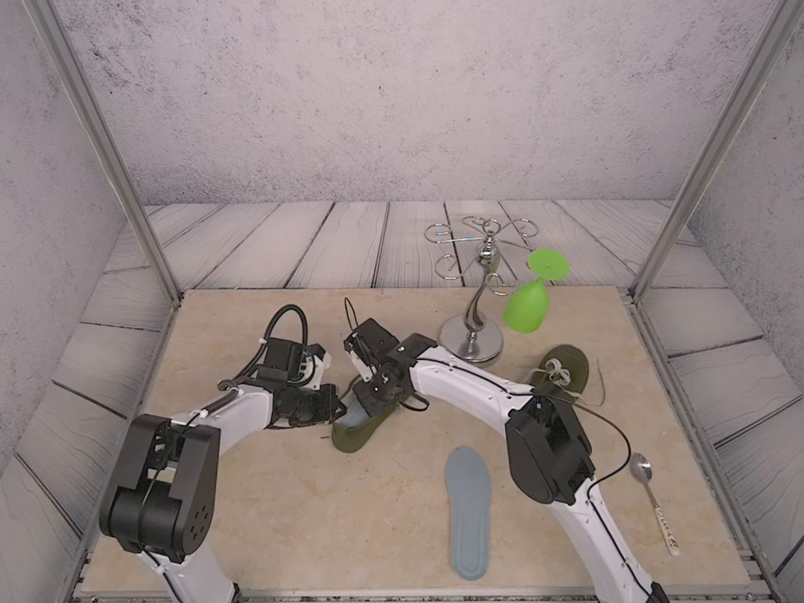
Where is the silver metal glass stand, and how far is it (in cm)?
(479, 246), 92.4 cm
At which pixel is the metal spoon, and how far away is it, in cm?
(672, 546), 82.8 cm
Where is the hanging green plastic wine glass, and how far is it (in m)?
(526, 306), 0.966 m
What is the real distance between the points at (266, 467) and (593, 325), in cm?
81.2
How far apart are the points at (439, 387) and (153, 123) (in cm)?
74.6
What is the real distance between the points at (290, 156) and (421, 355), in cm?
54.2
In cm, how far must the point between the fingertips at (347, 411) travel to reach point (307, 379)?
13.6
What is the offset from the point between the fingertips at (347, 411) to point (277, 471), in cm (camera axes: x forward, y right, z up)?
-1.4, -13.3, -11.2
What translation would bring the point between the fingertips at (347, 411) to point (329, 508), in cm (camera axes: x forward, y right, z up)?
-6.3, -2.9, -16.4
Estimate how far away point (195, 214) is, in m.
1.097
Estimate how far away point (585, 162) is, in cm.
101.0
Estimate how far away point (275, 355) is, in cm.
78.7
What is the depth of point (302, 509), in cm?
88.6
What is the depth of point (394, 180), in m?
1.045
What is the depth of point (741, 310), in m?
0.926
